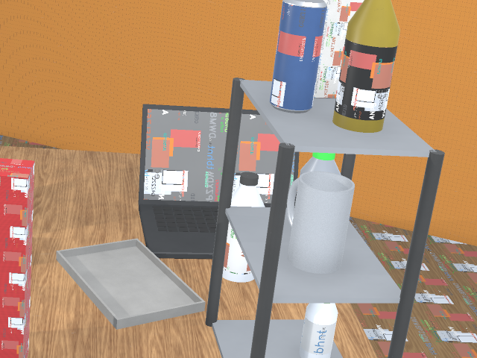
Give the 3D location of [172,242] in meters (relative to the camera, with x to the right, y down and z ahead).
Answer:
(-0.116, 0.111, 1.540)

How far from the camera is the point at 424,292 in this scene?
2.97m

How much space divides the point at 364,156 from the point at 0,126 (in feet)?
5.45

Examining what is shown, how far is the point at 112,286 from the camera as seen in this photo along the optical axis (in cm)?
138.6

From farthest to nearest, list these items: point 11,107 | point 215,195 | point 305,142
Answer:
point 11,107
point 215,195
point 305,142

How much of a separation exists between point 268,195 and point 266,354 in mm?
536

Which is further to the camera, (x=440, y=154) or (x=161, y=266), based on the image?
(x=161, y=266)

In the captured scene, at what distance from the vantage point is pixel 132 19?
3574mm

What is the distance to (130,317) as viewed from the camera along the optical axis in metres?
1.28

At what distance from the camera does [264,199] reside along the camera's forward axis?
1.73 metres

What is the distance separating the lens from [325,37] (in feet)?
3.63

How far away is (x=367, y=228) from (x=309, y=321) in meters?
2.25

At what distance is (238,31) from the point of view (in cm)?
344.2

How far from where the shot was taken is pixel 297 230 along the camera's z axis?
3.542 ft

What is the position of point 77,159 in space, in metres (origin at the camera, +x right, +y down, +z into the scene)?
(-0.348, -0.041, 1.897)

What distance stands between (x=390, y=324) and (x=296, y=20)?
6.173 feet

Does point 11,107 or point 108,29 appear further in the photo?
point 11,107
